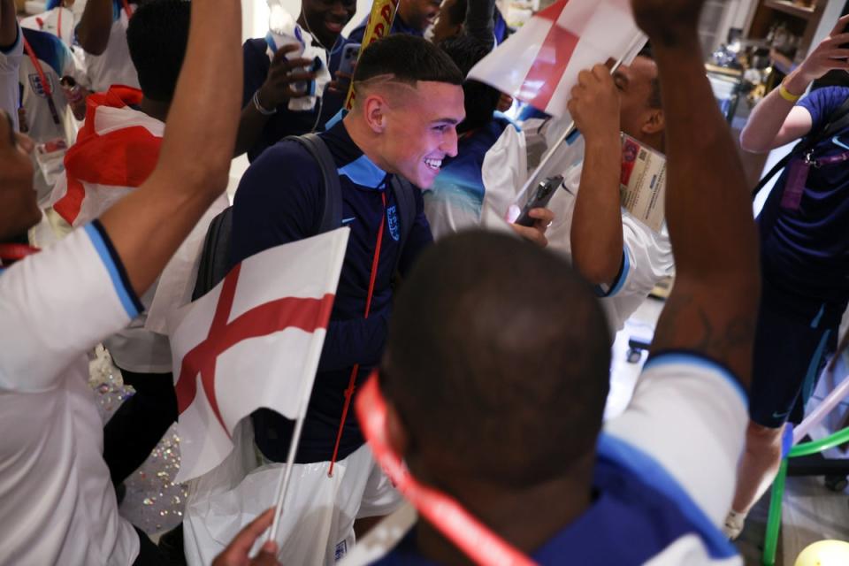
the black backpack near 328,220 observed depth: 1.25 m
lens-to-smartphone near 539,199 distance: 1.46 m
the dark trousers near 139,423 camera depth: 1.62 m
